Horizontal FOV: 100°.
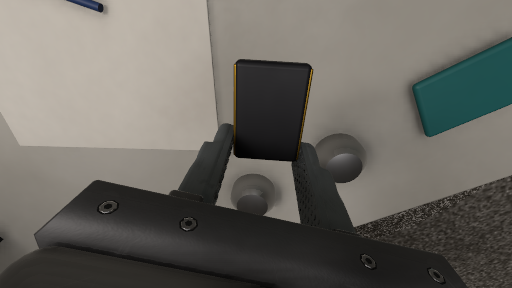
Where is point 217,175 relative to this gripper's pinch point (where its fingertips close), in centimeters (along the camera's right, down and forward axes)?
(-2.3, 1.3, -5.5)

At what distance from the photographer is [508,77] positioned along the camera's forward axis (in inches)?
12.06

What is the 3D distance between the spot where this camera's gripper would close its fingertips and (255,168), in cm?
27.9

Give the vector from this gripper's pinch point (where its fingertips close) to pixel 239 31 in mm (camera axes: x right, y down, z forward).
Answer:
(-30, -165, 164)

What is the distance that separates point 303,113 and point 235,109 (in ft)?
0.131

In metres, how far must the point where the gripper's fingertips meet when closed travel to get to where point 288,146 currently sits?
0.021

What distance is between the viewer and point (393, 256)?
0.064 m

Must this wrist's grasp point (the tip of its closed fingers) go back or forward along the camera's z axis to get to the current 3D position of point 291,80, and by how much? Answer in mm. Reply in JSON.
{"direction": "back", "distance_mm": 35}

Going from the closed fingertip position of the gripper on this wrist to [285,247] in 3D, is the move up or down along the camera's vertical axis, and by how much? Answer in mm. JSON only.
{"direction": "down", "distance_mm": 27}

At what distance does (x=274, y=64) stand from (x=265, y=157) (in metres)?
0.058

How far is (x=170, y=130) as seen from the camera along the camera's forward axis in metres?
0.394

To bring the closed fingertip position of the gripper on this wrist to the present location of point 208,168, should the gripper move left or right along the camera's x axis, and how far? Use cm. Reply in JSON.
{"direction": "left", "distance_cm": 2.8}

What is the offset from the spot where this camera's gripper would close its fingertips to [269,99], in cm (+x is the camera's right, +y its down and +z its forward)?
(0.1, -2.6, -2.9)

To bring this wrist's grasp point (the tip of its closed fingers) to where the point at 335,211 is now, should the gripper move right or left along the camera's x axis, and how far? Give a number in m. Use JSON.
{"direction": "right", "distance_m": 0.028}

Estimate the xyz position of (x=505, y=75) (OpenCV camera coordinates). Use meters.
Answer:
(0.350, -0.096, 0.305)

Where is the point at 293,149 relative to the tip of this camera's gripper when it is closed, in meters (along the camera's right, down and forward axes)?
(0.018, 0.002, -0.015)

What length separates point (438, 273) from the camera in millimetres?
63

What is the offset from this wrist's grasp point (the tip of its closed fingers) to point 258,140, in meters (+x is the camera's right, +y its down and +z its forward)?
(-0.005, -0.003, -0.016)

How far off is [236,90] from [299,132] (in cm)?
4.5

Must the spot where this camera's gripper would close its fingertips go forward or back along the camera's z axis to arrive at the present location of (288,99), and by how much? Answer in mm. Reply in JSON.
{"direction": "back", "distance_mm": 30}
